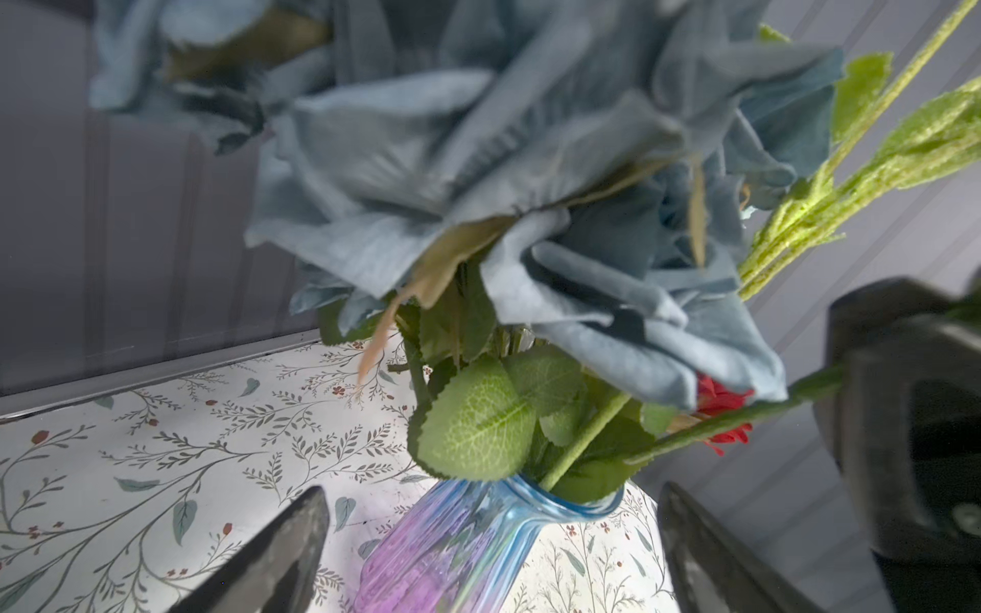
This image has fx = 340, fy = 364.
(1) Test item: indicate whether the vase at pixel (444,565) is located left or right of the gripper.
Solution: My answer: left.
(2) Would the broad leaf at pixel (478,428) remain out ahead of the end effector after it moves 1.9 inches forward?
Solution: no
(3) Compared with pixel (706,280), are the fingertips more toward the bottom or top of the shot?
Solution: The fingertips are nearer the bottom of the shot than pixel (706,280).
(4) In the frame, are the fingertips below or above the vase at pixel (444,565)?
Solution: In the frame, the fingertips are above the vase at pixel (444,565).
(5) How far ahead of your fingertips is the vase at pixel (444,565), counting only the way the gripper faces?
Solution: That'd be 6.0 centimeters.
